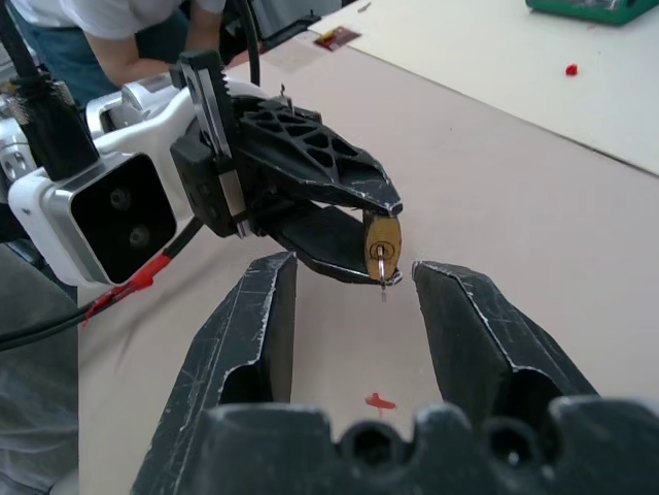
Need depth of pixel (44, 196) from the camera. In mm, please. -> 133
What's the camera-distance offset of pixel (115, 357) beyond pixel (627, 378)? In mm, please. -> 103
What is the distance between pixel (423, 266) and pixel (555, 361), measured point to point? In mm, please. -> 51
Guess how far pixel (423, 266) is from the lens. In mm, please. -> 112
